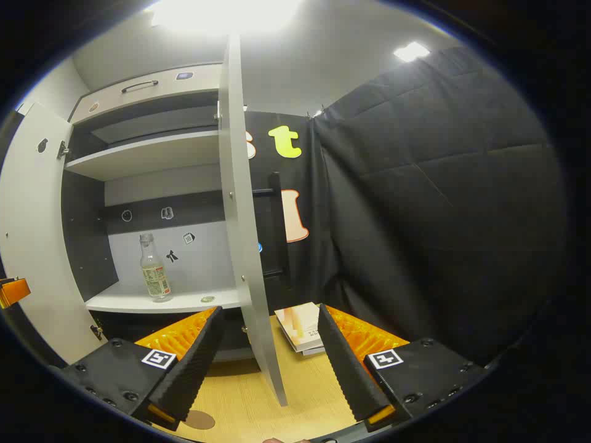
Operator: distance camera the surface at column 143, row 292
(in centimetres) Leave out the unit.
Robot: 46.6
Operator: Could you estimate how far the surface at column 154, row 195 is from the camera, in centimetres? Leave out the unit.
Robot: 61.6
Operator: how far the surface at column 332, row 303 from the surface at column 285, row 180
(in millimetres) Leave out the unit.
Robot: 889
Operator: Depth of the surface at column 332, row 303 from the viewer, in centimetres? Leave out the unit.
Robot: 110.5
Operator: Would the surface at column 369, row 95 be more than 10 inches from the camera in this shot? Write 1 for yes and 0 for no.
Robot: 1
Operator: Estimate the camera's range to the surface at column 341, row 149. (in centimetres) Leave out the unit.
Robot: 102.7
